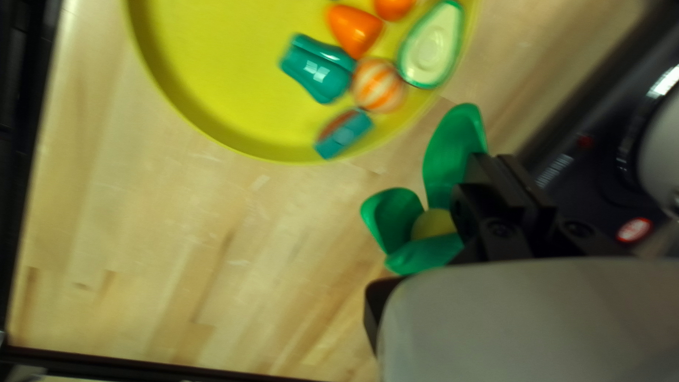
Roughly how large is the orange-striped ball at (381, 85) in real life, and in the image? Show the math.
True size ~ 4.4 cm
Edges: (352, 81), (406, 90)
Apparent size = sqrt((406 - 352)**2 + (90 - 81)**2) = 55 px
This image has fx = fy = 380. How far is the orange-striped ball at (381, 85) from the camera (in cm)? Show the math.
Distance from the camera = focal length * true size / apparent size = 380 * 4.4 / 55 = 30.4 cm
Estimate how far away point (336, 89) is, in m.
0.30
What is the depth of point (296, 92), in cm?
31.8
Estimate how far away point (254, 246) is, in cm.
41.4
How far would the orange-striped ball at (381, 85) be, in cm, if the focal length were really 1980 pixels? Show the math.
Distance from the camera = focal length * true size / apparent size = 1980 * 4.4 / 55 = 158.4 cm
